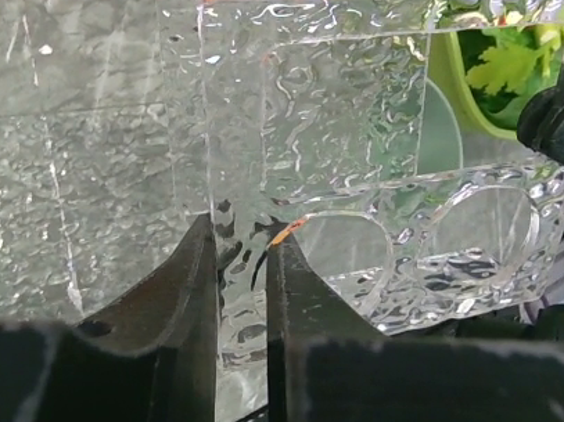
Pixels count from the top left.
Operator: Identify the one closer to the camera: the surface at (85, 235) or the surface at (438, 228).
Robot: surface at (438, 228)
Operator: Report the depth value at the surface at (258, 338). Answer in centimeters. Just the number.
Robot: 14.7
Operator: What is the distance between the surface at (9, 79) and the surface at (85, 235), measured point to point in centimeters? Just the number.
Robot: 9.7
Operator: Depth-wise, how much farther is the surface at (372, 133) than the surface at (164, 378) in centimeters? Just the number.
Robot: 7.7
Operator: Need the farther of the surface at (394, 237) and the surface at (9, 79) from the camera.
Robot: surface at (9, 79)
